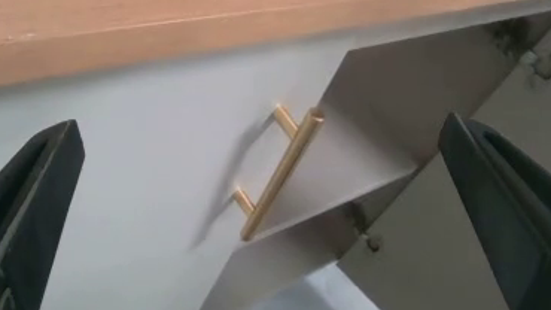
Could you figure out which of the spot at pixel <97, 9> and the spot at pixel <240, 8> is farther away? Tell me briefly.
The spot at pixel <240, 8> is further away.
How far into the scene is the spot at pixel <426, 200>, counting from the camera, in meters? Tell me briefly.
0.785 m, roughly.
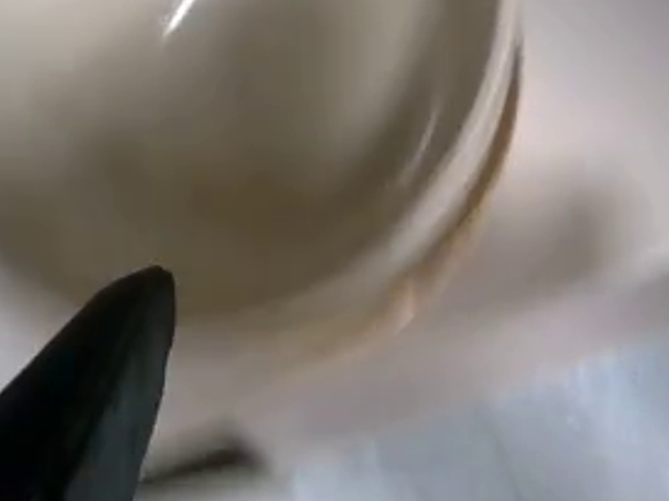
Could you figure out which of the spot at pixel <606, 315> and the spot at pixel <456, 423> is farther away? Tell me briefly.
The spot at pixel <456, 423> is further away.
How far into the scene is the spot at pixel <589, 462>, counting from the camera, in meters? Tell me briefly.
0.602 m, roughly.
